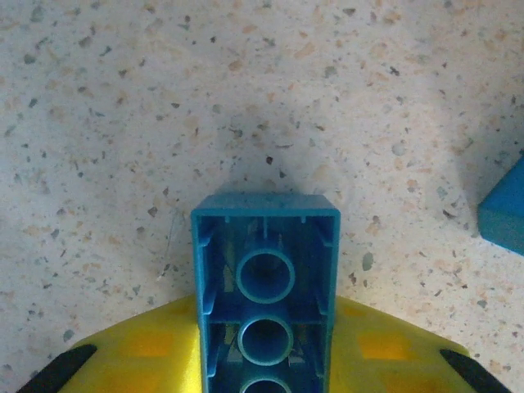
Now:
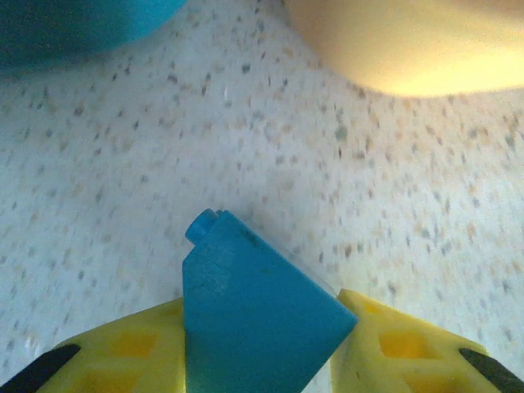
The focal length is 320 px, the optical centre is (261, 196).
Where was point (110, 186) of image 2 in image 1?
[350, 63]
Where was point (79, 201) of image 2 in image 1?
[302, 66]
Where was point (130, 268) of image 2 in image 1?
[334, 173]
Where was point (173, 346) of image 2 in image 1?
on the gripper
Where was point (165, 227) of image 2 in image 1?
[396, 140]
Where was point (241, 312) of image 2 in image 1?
moved
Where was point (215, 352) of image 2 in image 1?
moved
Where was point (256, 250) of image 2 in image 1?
moved
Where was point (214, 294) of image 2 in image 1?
moved
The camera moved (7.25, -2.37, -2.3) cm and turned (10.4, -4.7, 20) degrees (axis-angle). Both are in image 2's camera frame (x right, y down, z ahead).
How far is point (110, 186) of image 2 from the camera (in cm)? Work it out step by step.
Same point in image 1: (350, 63)
Lens distortion: small
Corrected for the turn = (350, 63) rotated by (-10.4, 4.7, -20) degrees = (332, 99)
Parallax in x = 332 - 110 = 222 px
Pixels from centre = 332 - 261 = 71 px
Depth = (focal length × move right - pixels from centre × move ahead) / parallax = (320 × 7.25 - 71 × (-2.3)) / 222 = (2320 - (-163.3)) / 222 = 2483.3 / 222 = 11.2 cm
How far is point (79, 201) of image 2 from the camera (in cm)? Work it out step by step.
Same point in image 1: (302, 66)
Lens distortion: small
Corrected for the turn = (302, 66) rotated by (-10.4, 4.7, -20) degrees = (290, 118)
Parallax in x = 290 - 79 = 211 px
Pixels from centre = 290 - 261 = 29 px
Depth = (focal length × move right - pixels from centre × move ahead) / parallax = (320 × 7.25 - 29 × (-2.3)) / 211 = (2320 - (-66.7)) / 211 = 2386.7 / 211 = 11.3 cm
